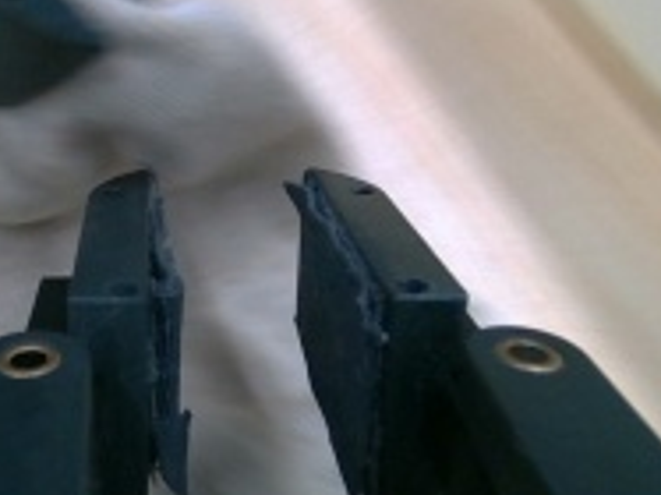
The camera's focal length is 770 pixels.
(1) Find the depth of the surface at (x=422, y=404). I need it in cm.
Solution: About 7.1 cm
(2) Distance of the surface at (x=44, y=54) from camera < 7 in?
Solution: Yes
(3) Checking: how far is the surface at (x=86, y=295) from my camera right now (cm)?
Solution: About 6.3 cm
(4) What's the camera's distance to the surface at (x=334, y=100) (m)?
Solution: About 0.160 m
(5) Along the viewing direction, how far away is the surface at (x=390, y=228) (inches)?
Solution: About 3.2 in
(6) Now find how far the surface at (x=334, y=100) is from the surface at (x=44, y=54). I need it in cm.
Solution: About 9.0 cm
